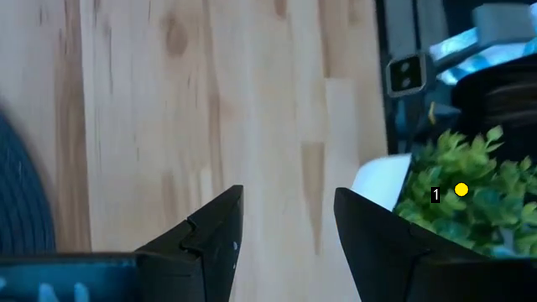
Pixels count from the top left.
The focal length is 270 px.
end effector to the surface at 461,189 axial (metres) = 0.087
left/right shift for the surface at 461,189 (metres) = right: 0.135
